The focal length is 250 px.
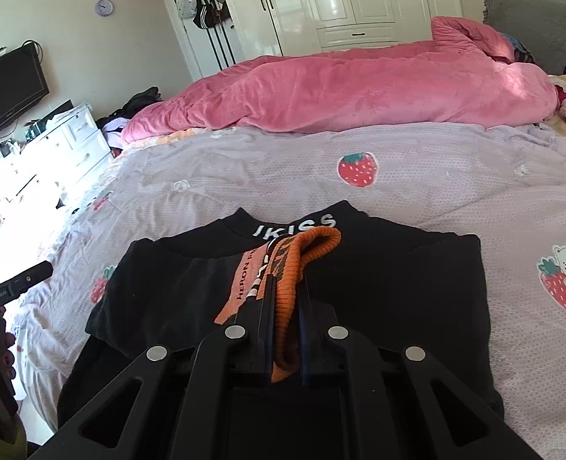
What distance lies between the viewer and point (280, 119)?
0.480 meters

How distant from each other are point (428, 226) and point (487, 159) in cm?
18.5

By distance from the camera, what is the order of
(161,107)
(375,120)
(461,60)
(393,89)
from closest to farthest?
(393,89) → (375,120) → (461,60) → (161,107)

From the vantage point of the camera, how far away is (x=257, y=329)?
0.267ft

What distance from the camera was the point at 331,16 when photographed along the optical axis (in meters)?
1.713

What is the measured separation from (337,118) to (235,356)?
1.410ft

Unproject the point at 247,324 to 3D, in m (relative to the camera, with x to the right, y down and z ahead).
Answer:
(-0.013, 0.033, 0.084)

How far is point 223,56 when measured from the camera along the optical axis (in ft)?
8.581

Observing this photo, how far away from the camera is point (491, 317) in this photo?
0.150m

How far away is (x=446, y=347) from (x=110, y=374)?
307 mm

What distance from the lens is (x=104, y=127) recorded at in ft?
4.491

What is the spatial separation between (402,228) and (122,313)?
0.308 metres

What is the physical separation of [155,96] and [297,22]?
1.524 meters

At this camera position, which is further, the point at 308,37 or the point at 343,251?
the point at 308,37

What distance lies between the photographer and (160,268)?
0.259 m

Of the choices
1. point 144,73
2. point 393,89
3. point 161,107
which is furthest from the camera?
point 144,73

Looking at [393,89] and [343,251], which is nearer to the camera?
[343,251]

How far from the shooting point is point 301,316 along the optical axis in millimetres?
89

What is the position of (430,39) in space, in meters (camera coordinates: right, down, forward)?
(1.452, -1.859, 1.614)

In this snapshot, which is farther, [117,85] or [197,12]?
[197,12]

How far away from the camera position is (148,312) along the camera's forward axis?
0.727ft

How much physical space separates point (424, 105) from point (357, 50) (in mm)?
970

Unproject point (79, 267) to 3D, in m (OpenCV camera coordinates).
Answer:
(-0.376, 0.074, 0.349)
